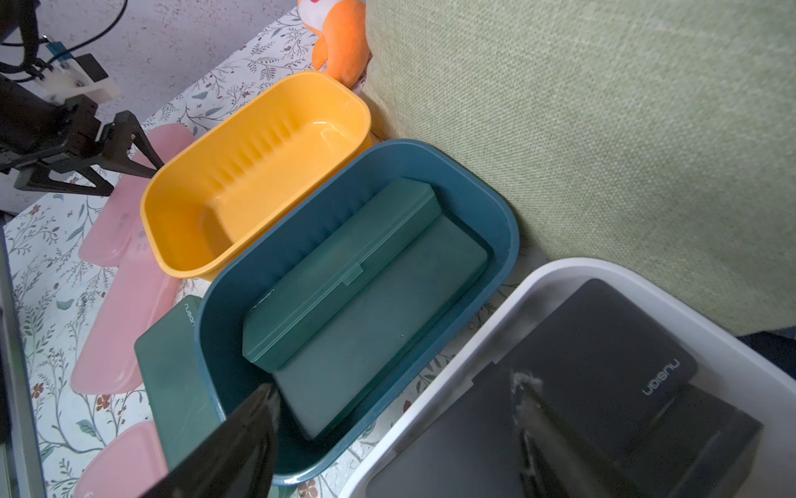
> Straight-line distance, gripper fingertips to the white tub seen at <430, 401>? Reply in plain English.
Straight-line range from the fingertips to the white tub seen at <430, 401>: 8.5 cm.
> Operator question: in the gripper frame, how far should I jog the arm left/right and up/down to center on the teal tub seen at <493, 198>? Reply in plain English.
The in-plane displacement from the gripper axis to the teal tub seen at <493, 198> amounts to 7.4 cm right and 2.2 cm up.
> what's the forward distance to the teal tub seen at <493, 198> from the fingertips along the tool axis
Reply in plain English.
Measured along the approach axis, the fingertips are short of the teal tub seen at <493, 198> by 14.4 cm.
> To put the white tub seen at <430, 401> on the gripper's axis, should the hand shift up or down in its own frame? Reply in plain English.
In the gripper frame, the vertical direction toward the white tub seen at <430, 401> is down.
